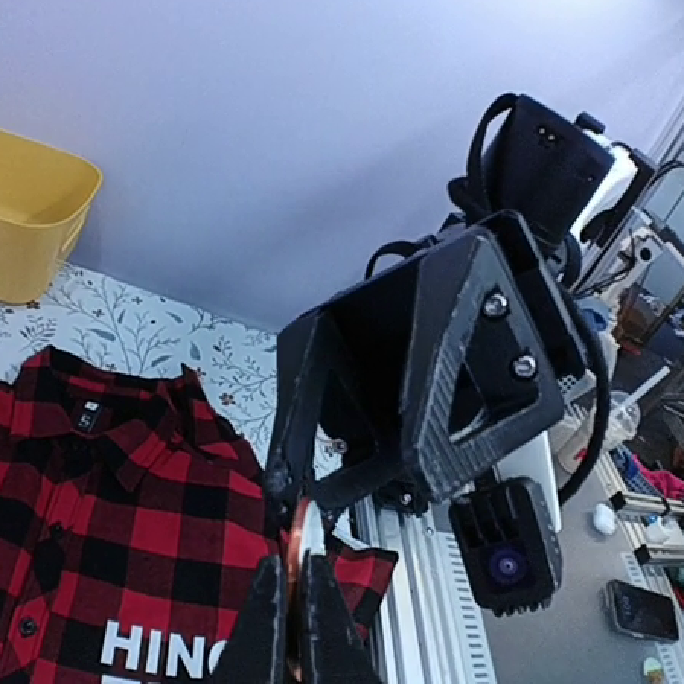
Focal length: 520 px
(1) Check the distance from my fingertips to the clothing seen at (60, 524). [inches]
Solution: 13.6 in
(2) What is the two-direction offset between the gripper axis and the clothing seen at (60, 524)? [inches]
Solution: 7.2 in to the left, 8.7 in down
